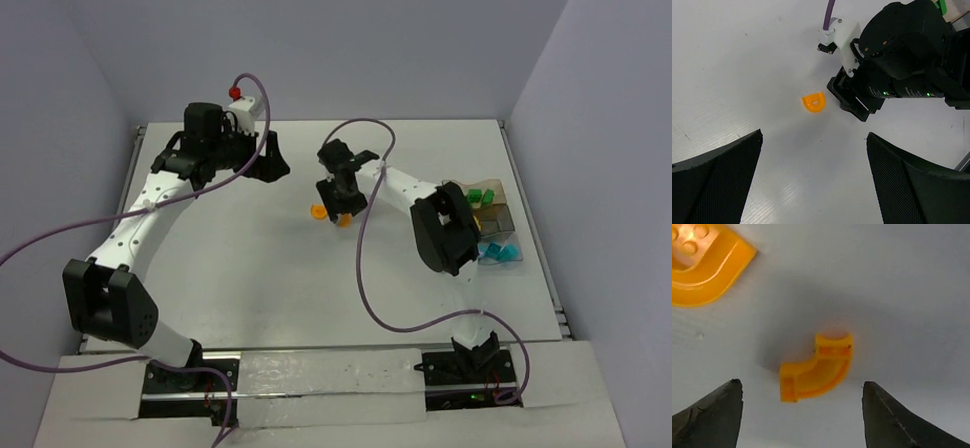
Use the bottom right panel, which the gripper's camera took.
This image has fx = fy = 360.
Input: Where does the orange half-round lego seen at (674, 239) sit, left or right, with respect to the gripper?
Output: Left
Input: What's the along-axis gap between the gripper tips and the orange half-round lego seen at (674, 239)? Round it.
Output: 3 centimetres
